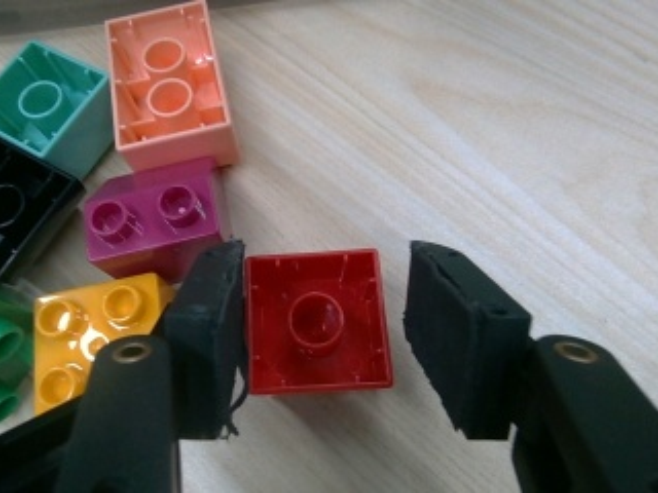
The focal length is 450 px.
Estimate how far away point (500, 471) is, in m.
0.109
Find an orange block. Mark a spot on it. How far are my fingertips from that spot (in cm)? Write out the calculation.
Where the fingertips would meet: at (324, 272), depth ~ 11.2 cm
Orange block: at (173, 124), depth ~ 12.6 cm
Ahead = object depth - fingertip depth = 12.6 - 11.2 = 1.4 cm
Right of the fingertips ~ -4.1 cm
Down from the fingertips ~ -4.1 cm
Distance = sqrt(ahead**2 + right**2 + down**2) = sqrt(1.4**2 + (-4.1)**2 + (-4.1)**2) = 6.0 cm
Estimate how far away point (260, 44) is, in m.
0.160
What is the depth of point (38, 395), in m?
0.100
